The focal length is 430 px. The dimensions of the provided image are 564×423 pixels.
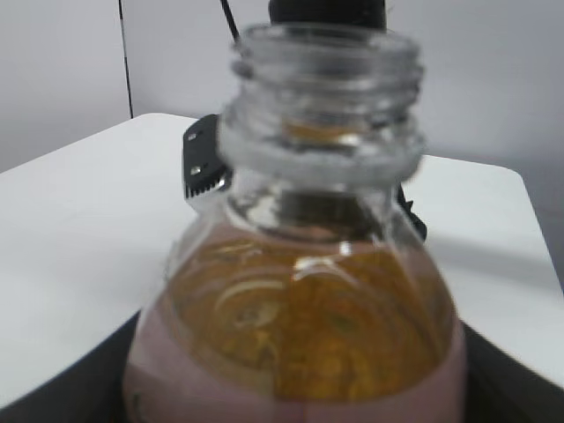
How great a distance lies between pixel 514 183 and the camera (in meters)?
0.493

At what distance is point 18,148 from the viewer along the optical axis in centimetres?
53.6

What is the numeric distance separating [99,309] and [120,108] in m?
0.450

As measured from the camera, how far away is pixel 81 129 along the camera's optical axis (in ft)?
2.011

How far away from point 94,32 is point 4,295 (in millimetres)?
416

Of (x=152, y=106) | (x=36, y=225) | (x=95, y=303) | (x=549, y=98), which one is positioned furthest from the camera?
(x=152, y=106)

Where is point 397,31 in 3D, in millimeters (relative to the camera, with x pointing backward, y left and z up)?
(-512, -135, 195)

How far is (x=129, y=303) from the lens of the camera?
0.962 feet

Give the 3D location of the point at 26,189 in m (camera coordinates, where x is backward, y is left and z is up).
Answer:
(-0.426, 0.248, 0.008)

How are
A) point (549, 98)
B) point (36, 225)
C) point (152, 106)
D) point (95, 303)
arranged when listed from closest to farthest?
point (95, 303) → point (36, 225) → point (549, 98) → point (152, 106)

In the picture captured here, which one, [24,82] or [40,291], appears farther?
[24,82]

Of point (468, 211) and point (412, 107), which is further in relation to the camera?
point (412, 107)

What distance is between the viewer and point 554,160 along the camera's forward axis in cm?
51.6

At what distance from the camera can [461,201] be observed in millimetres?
445

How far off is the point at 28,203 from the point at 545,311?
43.4cm

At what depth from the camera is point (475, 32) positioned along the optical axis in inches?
19.07

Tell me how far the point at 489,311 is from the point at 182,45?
508 millimetres

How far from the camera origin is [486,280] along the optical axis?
1.085 ft

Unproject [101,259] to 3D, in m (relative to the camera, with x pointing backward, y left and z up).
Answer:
(-0.333, 0.138, -0.048)

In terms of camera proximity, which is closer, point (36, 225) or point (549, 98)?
point (36, 225)

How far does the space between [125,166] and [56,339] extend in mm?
257

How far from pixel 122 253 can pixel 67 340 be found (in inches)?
3.52

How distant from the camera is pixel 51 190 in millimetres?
425
